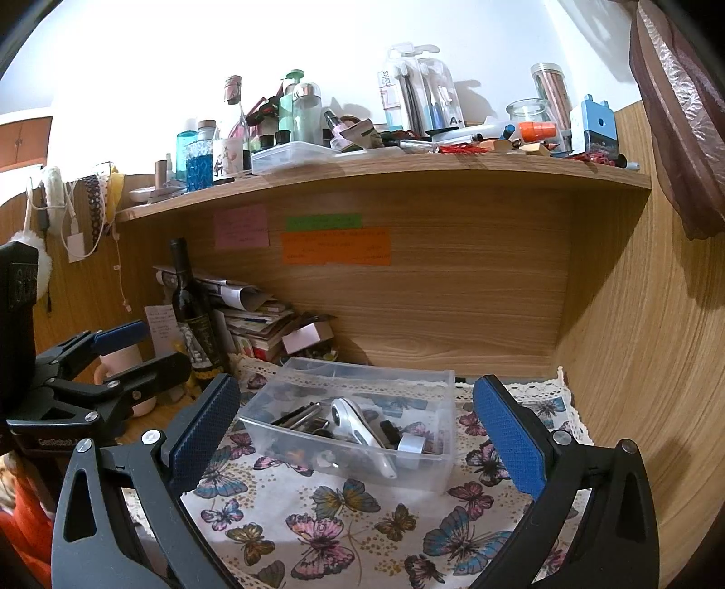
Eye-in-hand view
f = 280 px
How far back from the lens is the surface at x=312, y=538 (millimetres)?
210 millimetres
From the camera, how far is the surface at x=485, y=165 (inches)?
7.6 inches
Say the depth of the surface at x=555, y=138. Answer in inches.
7.4 inches
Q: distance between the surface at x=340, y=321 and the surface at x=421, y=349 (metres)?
0.163 metres
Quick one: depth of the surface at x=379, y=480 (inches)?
10.7 inches
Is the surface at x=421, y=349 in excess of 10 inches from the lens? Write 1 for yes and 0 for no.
1
